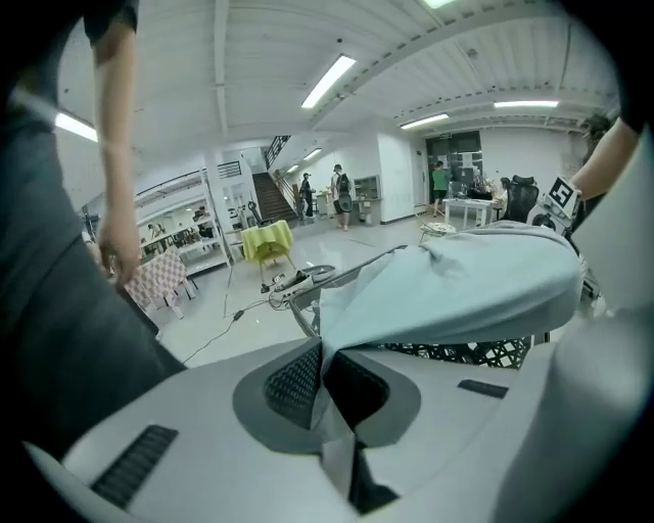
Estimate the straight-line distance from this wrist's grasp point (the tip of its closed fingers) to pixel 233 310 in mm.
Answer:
1803

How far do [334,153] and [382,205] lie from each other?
256.4 cm

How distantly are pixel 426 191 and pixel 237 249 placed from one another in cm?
611.0

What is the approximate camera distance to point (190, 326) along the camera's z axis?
1322 mm

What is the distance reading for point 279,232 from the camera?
183.9 cm

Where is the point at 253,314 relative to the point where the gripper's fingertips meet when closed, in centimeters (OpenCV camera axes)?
(-70.4, 47.6, 132.2)

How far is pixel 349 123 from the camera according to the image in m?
3.24

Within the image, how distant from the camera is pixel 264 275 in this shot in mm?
2220

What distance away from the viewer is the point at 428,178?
4453mm

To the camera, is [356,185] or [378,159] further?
[356,185]

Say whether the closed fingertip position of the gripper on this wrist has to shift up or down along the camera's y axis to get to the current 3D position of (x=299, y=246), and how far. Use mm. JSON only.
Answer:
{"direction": "up", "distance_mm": 377}

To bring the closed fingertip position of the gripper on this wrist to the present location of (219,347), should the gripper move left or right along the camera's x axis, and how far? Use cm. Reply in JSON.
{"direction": "left", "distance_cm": 89.0}

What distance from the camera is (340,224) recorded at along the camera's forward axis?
4.30 metres

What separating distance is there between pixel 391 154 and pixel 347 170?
1.39m

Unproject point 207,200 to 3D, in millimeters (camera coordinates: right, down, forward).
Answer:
(-2072, -1101, 2288)

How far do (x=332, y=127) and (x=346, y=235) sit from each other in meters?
3.04

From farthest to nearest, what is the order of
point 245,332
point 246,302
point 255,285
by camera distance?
point 255,285, point 246,302, point 245,332

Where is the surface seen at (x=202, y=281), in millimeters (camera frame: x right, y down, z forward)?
(-2191, 360, 2381)

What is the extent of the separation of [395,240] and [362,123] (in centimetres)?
334.3

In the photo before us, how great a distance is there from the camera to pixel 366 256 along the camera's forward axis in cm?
227.5

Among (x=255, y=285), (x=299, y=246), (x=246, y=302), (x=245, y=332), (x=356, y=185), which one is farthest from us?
(x=356, y=185)

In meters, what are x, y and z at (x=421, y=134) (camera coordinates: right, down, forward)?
(3.176, -4.127, 3.614)

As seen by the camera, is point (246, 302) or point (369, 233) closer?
point (246, 302)

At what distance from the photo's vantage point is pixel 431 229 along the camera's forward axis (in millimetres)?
1477

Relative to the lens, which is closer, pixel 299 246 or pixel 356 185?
pixel 299 246

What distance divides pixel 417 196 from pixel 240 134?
524.1 cm

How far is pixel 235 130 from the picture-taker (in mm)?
2456
